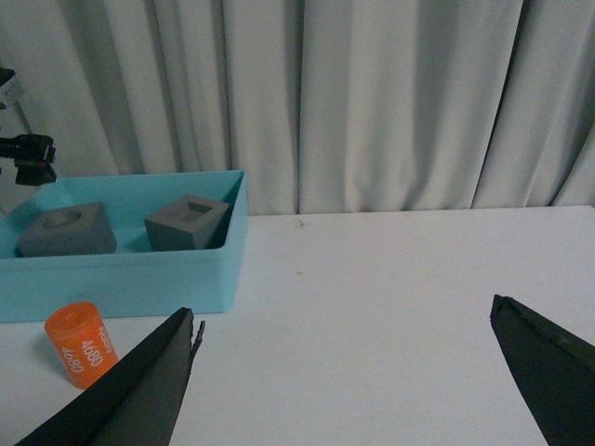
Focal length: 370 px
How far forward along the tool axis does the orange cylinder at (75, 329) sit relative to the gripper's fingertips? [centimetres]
17.5 cm more.

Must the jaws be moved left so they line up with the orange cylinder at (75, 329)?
Yes

